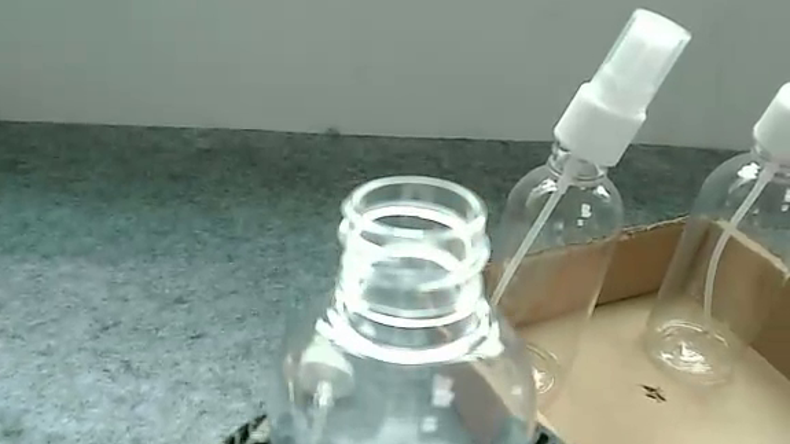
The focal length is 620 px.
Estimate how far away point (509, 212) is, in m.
0.226
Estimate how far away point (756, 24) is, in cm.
39.6
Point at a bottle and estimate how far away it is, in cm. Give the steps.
Position in the image: (559, 223)
Opposite edges: (519, 181), (623, 218)
Span in pixels = sqrt((623 - 519)^2 + (218 - 181)^2) = 110 px
Physical span: about 3.7 cm
Depth = focal length * physical span / span in pixels = 620 * 3.7 / 110 = 20.9 cm
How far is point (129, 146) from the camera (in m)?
0.422
